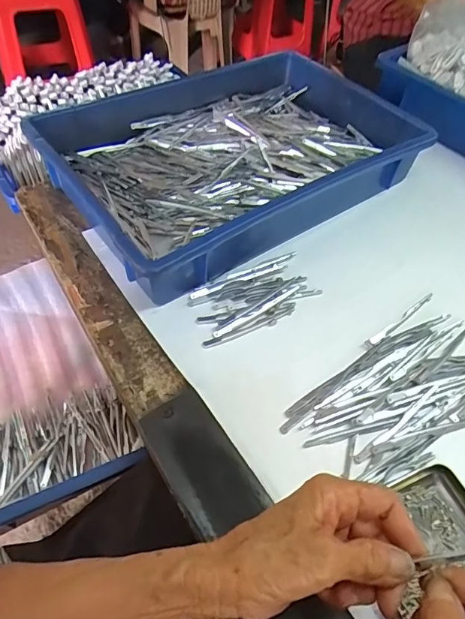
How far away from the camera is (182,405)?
36.1 centimetres

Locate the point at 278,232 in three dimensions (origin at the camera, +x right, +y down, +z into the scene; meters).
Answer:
(0.052, -0.087, 0.484)

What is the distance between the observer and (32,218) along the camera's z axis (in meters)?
0.508

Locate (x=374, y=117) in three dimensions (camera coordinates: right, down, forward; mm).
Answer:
(201, -272, 604)

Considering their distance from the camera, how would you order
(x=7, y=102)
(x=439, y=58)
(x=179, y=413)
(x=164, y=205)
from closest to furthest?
1. (x=179, y=413)
2. (x=164, y=205)
3. (x=439, y=58)
4. (x=7, y=102)

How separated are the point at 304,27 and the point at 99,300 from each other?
2.098m

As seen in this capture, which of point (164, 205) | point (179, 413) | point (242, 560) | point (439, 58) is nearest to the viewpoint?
point (242, 560)

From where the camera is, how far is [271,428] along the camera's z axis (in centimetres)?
36.1

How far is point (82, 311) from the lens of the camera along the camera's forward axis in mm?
425

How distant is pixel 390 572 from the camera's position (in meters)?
0.234

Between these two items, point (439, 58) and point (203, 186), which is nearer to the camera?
point (203, 186)

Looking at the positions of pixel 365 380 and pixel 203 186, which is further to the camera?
pixel 203 186

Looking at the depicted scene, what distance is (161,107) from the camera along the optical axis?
569 millimetres

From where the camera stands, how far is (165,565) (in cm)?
23.3

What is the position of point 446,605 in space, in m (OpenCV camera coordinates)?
(0.104, 0.144, 0.214)

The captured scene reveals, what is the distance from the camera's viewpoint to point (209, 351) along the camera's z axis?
1.323 ft

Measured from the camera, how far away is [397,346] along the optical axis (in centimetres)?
41.5

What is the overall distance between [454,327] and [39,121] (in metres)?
0.524

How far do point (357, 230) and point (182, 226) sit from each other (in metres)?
0.212

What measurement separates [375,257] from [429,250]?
73mm

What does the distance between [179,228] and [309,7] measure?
2.002 metres

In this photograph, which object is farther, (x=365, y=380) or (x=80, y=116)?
(x=80, y=116)

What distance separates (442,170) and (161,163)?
397 millimetres
